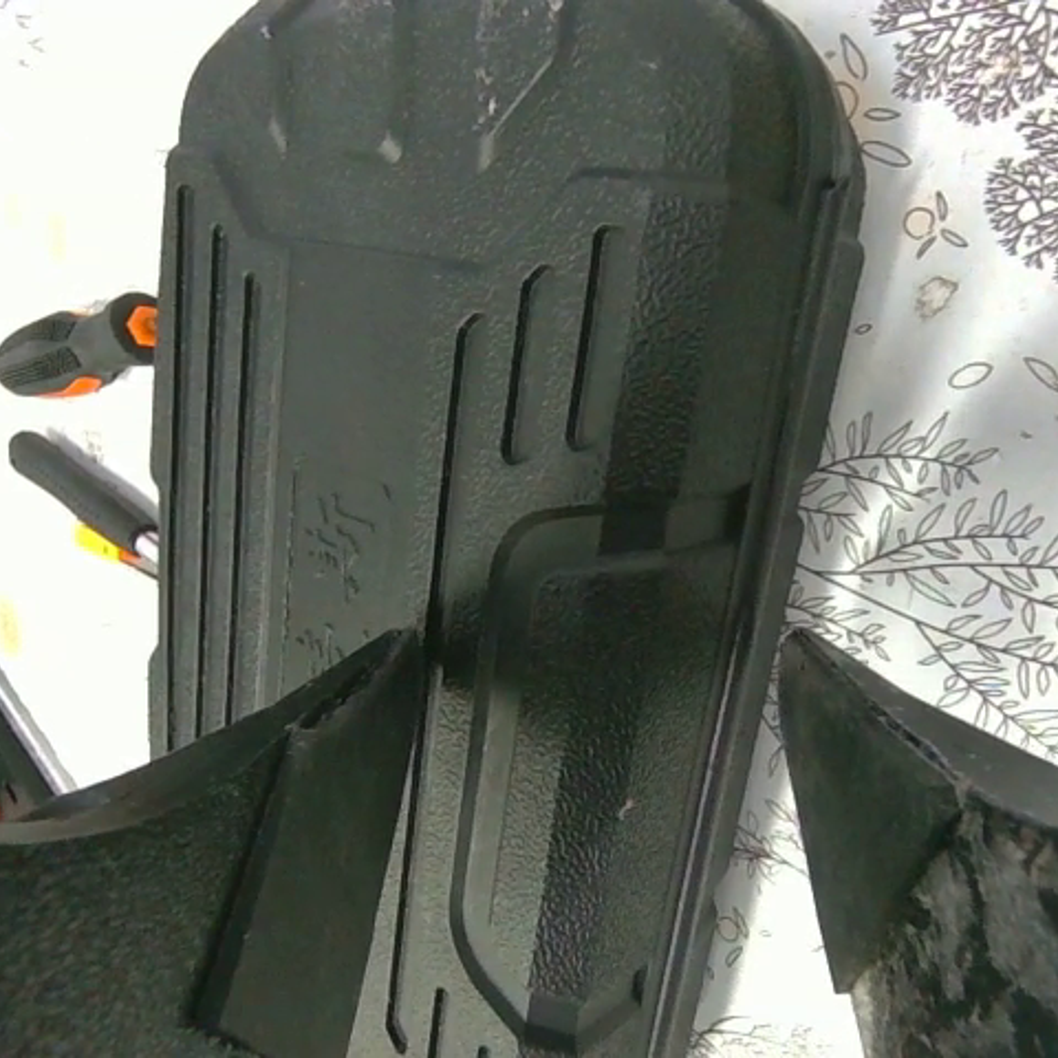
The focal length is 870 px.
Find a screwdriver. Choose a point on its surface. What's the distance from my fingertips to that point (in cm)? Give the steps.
Where the fingertips would meet: pixel (599, 647), depth ≈ 14.9 cm
Screwdriver: pixel (69, 353), depth ≈ 30.4 cm
Ahead = object depth - fingertip depth = 30.4 - 14.9 = 15.5 cm
Right of the fingertips ≈ -18.9 cm
Down from the fingertips ≈ -8.5 cm
Total distance = √(ahead² + right² + down²) = √(15.5² + (-18.9)² + (-8.5)²) = 25.9 cm
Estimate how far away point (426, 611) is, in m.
0.15
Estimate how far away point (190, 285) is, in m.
0.18
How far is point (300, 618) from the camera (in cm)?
17.3
